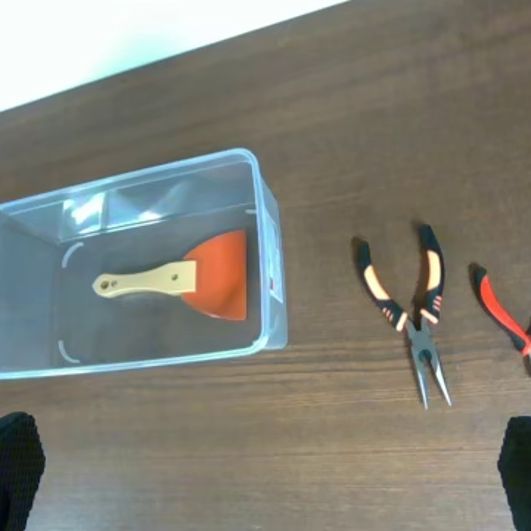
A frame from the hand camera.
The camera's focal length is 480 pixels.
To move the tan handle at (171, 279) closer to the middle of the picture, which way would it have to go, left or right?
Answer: Right
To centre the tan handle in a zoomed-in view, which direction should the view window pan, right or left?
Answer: Left
